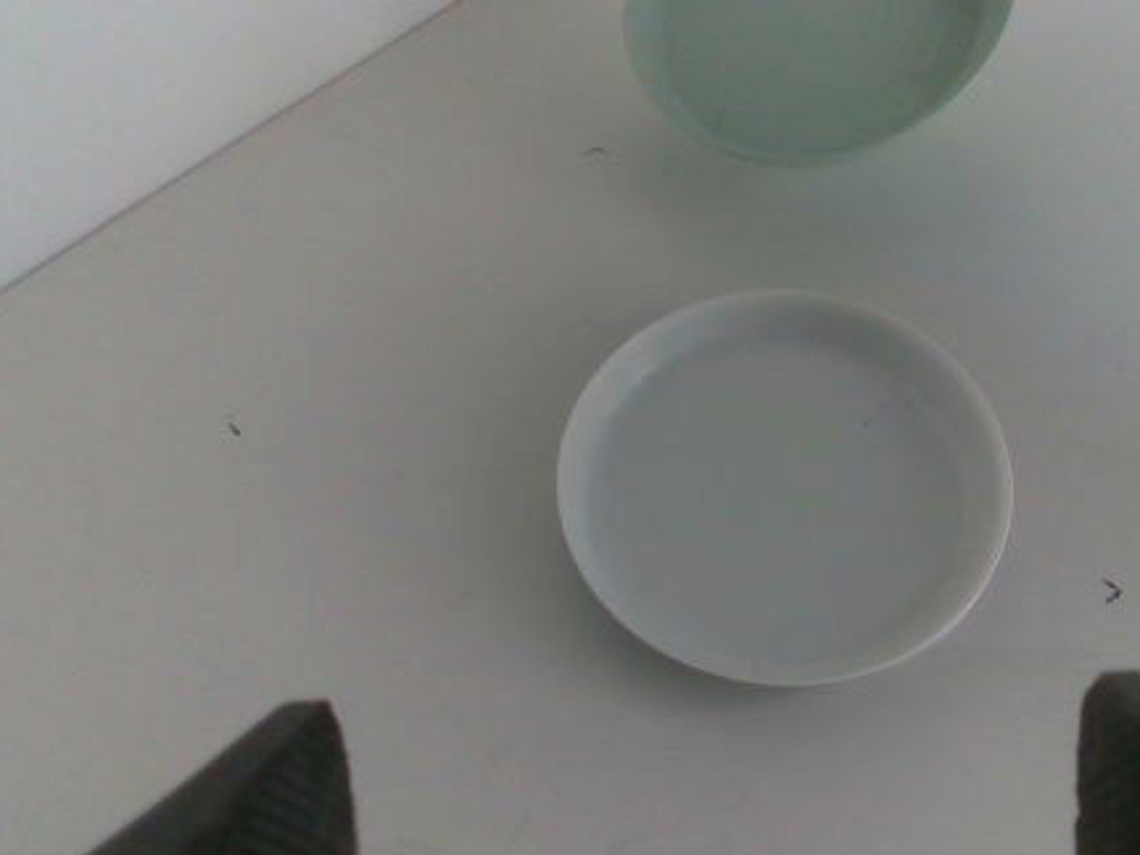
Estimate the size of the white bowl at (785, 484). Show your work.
Actual size ~ 18.8 cm
Opposite edges: (558, 488), (1009, 488)
Size in the image = 1009 - 558 = 451 px
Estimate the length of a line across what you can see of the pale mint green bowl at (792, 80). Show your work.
Actual size ~ 15.5 cm
Opposite edges: (642, 83), (964, 83)
Size in the image = 964 - 642 = 322 px
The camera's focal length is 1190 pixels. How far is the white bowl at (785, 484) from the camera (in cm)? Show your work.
Distance = focal length * actual size / size in the image = 1190 * 18.8 / 451 = 49.6 cm
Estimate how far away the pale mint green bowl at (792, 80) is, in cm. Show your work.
Distance = focal length * actual size / size in the image = 1190 * 15.5 / 322 = 57.3 cm
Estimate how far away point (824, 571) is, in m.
0.50
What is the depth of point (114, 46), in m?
0.54
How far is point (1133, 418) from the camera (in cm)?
53.3
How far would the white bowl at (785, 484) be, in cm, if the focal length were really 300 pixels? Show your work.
Distance = focal length * actual size / size in the image = 300 * 18.8 / 451 = 12.5 cm
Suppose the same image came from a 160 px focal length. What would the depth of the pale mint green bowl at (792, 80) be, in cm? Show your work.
Distance = focal length * actual size / size in the image = 160 * 15.5 / 322 = 7.7 cm
